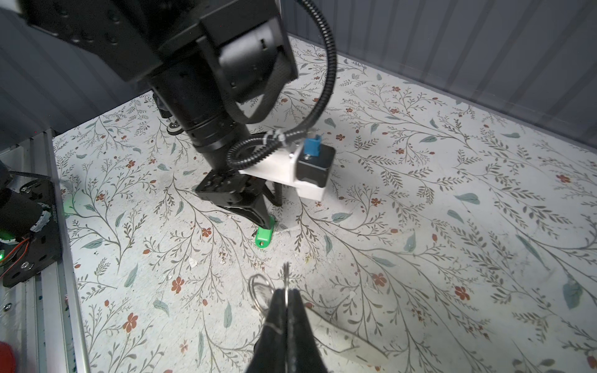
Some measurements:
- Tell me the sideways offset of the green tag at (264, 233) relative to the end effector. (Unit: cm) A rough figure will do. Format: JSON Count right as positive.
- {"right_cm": -3}
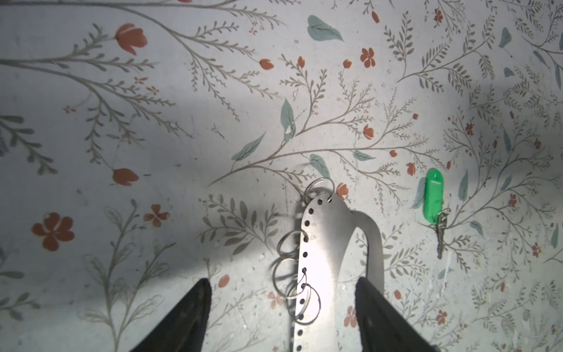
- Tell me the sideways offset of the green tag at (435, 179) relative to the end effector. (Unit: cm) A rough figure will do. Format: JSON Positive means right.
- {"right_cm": 15}
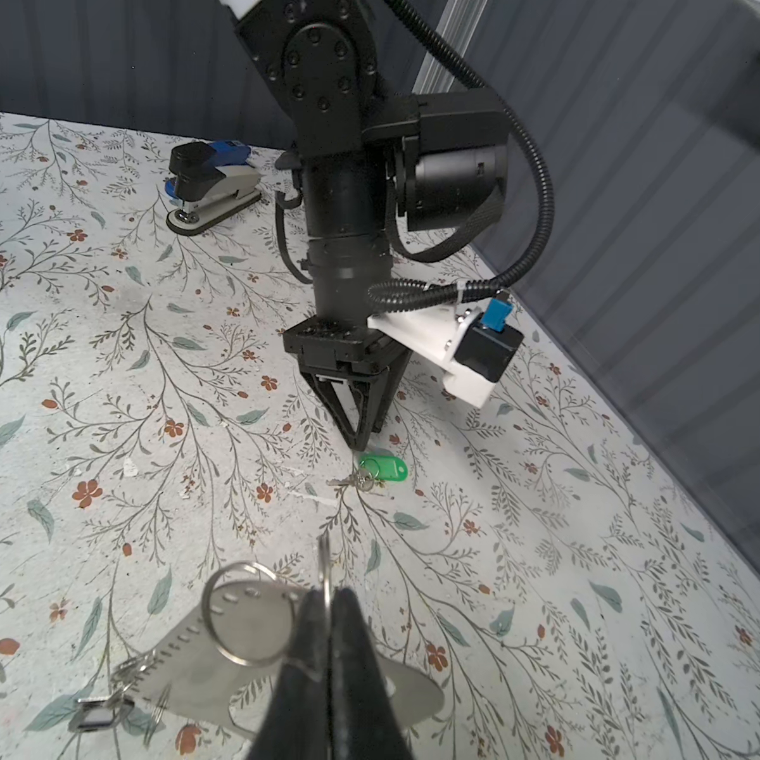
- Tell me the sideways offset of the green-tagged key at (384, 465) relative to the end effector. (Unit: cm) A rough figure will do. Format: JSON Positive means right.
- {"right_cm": 5}
